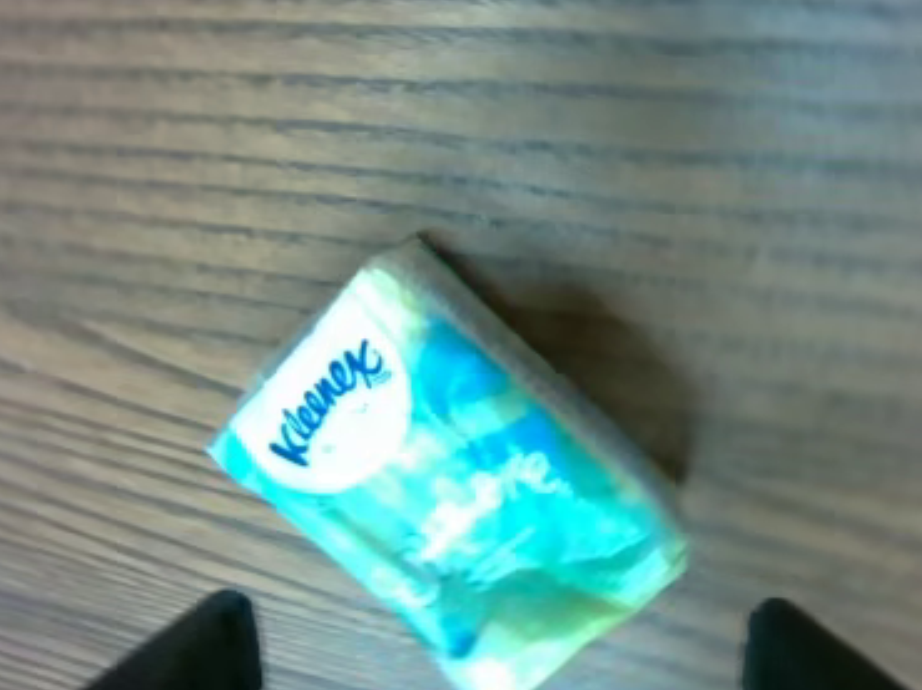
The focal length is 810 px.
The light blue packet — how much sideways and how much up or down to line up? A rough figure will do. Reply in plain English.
16 mm to the left and 0 mm up in the gripper frame.
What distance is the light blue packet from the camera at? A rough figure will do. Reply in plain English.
Its depth is about 134 mm.
